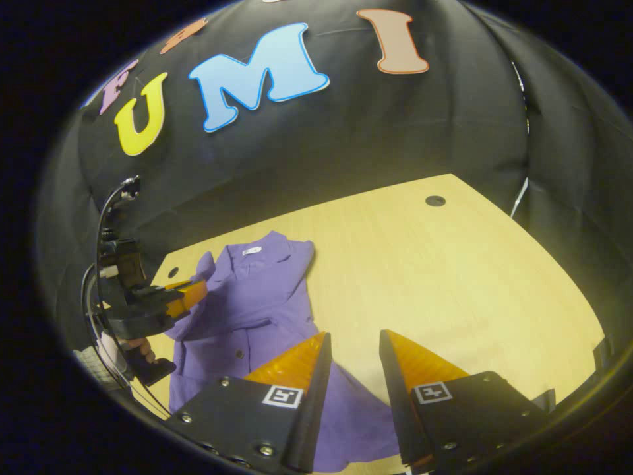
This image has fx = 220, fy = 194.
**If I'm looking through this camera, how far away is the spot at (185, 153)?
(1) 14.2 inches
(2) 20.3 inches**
(2) 20.3 inches

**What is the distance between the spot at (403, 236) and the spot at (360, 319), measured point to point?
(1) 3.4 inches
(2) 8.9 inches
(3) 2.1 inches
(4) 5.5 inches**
(2) 8.9 inches

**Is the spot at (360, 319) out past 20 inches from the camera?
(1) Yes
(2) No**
(2) No

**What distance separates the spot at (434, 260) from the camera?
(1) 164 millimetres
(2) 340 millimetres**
(2) 340 millimetres

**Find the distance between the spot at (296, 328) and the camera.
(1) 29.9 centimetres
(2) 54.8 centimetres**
(1) 29.9 centimetres

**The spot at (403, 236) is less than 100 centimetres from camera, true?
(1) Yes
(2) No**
(1) Yes

